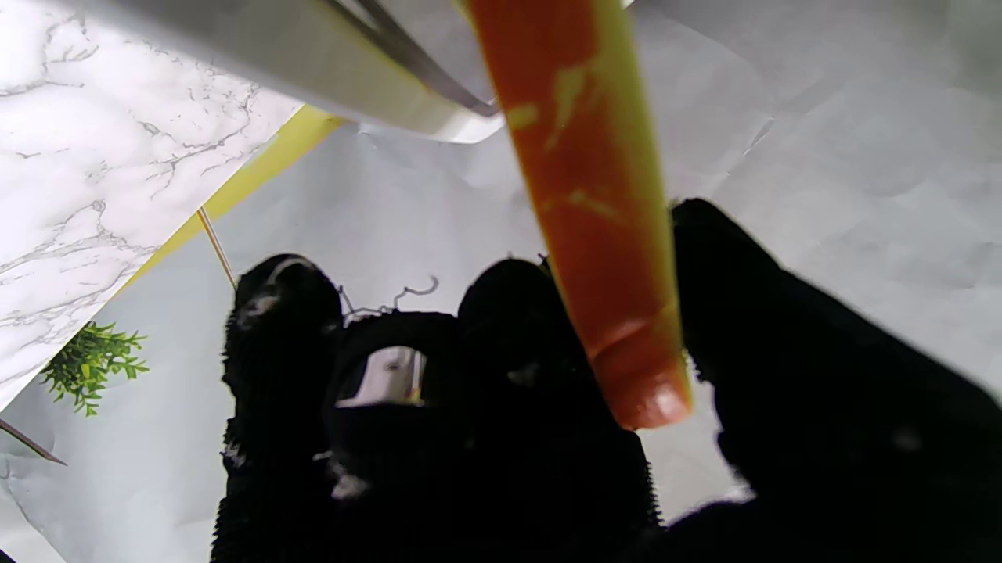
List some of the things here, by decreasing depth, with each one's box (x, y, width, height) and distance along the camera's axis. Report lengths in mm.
yellow strip: [123, 106, 220, 183], 600 mm
green artificial plant: [41, 321, 108, 96], 525 mm
white marble board: [0, 0, 301, 410], 251 mm

